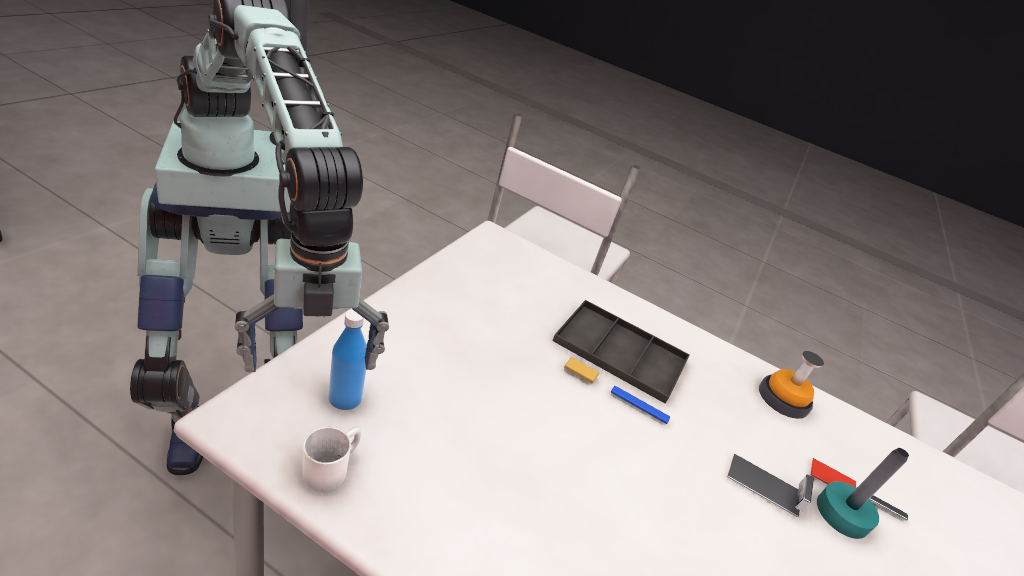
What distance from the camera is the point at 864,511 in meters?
1.118

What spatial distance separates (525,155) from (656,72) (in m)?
5.190

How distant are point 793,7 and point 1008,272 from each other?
2.960 metres

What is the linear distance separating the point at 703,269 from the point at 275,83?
9.871 ft

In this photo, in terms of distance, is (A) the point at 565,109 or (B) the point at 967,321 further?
(A) the point at 565,109

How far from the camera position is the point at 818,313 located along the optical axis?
3.273 meters

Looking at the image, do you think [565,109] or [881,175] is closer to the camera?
[565,109]

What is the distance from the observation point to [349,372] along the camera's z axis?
3.283 feet

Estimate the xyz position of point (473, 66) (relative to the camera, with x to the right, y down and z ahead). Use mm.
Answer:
(-345, -1983, 5344)

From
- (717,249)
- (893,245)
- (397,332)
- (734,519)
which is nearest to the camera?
(734,519)

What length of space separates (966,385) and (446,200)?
2.863 meters

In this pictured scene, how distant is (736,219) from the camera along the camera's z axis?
13.222ft

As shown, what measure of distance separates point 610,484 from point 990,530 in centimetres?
81.4

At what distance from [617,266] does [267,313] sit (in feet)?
5.426

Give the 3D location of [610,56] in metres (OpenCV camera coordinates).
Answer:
(1.089, -2.559, 6.598)

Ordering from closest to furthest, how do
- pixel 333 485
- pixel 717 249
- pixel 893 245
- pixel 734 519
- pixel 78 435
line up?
pixel 333 485, pixel 734 519, pixel 78 435, pixel 717 249, pixel 893 245

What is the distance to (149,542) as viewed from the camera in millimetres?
1509

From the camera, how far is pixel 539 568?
910mm

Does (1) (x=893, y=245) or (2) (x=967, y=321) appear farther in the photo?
(1) (x=893, y=245)

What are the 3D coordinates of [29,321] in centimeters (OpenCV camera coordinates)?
(-158.7, 11.0, 196.3)

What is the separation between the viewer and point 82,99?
3.203 meters

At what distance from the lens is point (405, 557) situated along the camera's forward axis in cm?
87.3

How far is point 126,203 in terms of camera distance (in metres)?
2.581
